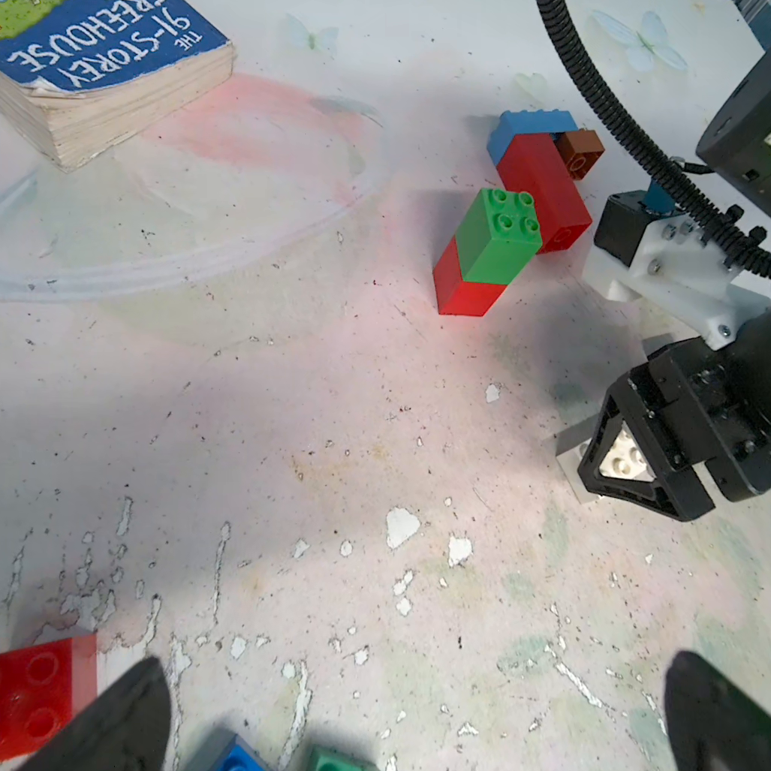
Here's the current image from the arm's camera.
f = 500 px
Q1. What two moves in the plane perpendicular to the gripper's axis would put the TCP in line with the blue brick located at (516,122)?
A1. Approximately 7.4 centimetres to the right and 7.5 centimetres up.

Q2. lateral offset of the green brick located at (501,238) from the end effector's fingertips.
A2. Roughly 4.5 centimetres to the right for the green brick located at (501,238).

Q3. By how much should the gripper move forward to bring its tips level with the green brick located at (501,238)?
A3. 20.9 centimetres or so.

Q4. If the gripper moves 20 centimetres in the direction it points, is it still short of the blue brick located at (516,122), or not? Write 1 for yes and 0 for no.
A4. 1

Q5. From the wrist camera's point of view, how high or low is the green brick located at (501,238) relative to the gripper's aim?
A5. Target offset 2.7 centimetres up.

